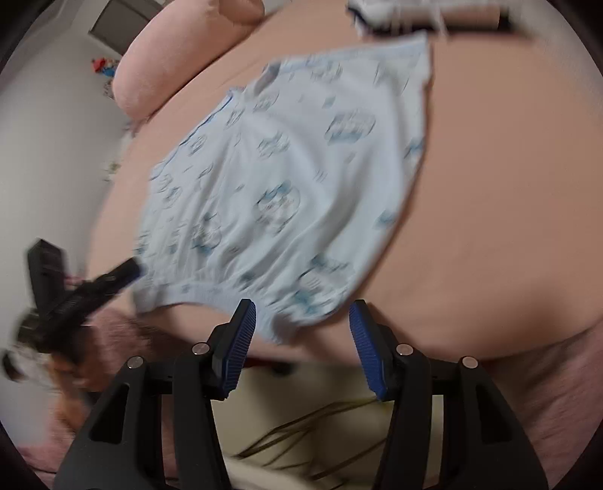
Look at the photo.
Compared with the point at 368,290, is the point at 386,385 farther from the camera? Yes or no?

No

Give the 3D distance separating the point at 309,351 and the point at 492,312. No need to be exact.

The direct distance between the point at 309,351 and the point at 492,312 works out to 12 centimeters.

I'd like to know the distance between the point at 332,346 and the point at 368,290. No need to be exact.

The segment joining the point at 332,346 and the point at 368,290 has a length of 4 centimeters.

Please report the distance between the lens and the point at 492,312. No need to be exact.

The camera sees the point at 492,312 at a depth of 10 centimeters.

